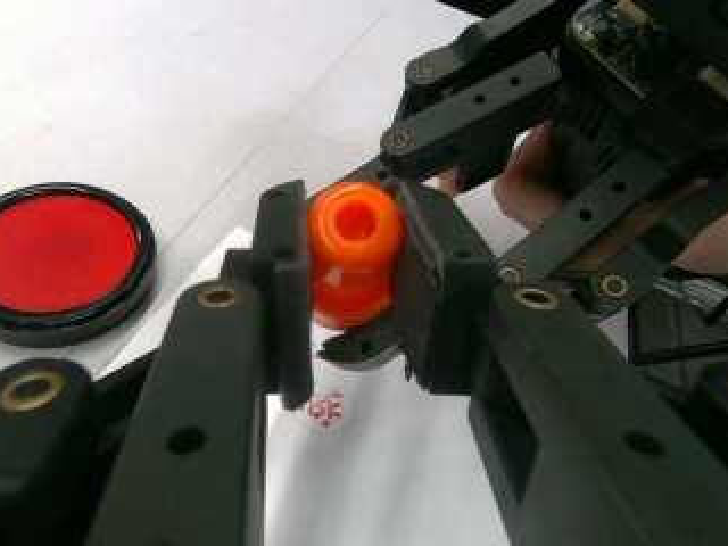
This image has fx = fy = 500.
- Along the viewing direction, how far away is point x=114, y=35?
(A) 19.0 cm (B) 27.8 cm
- B
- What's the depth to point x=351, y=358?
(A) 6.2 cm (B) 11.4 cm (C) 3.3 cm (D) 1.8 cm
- B
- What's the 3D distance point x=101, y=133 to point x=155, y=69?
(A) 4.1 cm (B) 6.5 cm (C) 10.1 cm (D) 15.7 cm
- B
